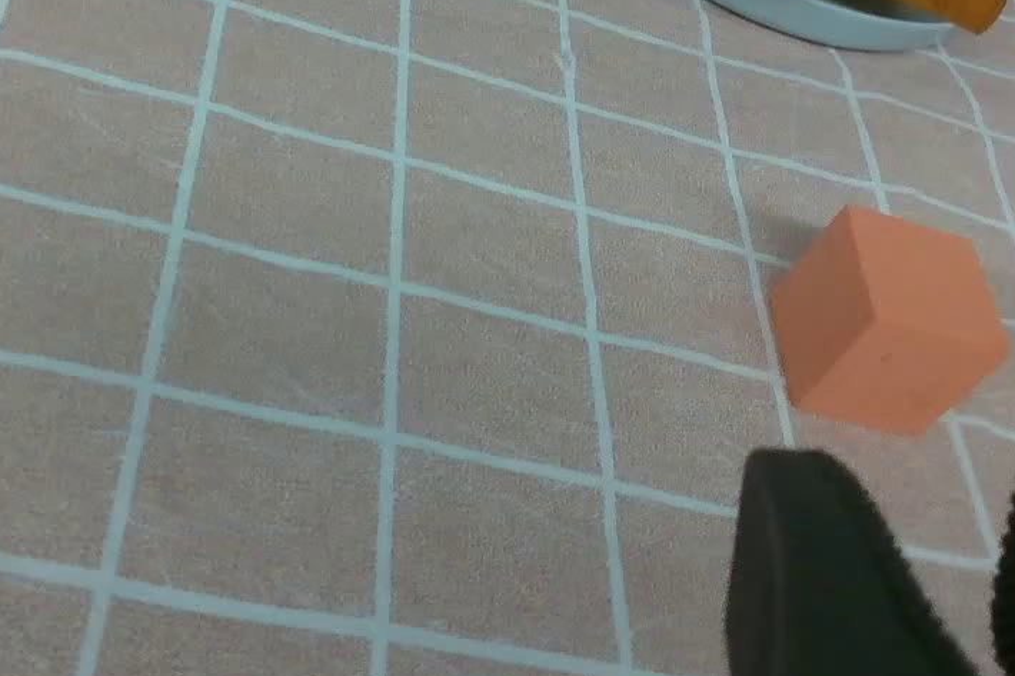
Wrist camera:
Q: the orange cube how wide
(Unit: inches)
A: A gripper closing on the orange cube needs an opening of about 2.2 inches.
Q: What's the z-distance of the orange cube from the camera, in inches?
A: The z-distance from the camera to the orange cube is 11.1 inches.
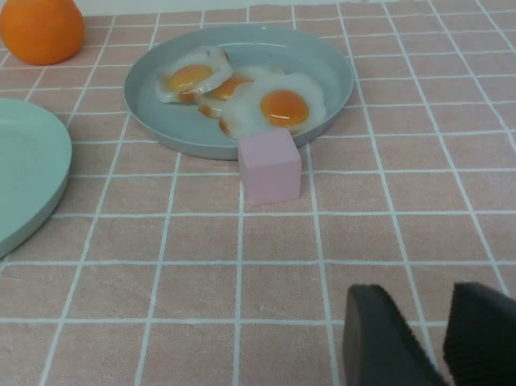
Q: the pink cube how wide
(Unit: inches)
A: A gripper closing on the pink cube needs an opening of about 1.5 inches.
Q: What's the z-distance of the grey-blue oval dish from the camera, in inches?
A: The z-distance from the camera to the grey-blue oval dish is 16.7 inches.
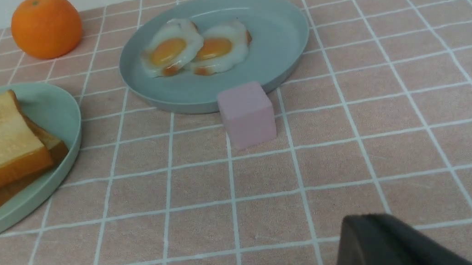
Q: What's the z-distance of the pink cube from the camera, in inches?
A: The z-distance from the camera to the pink cube is 11.8 inches.
